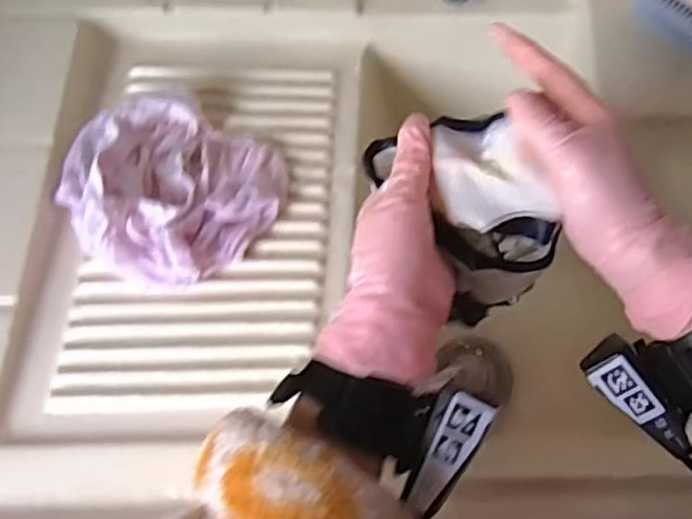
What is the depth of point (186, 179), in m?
0.470
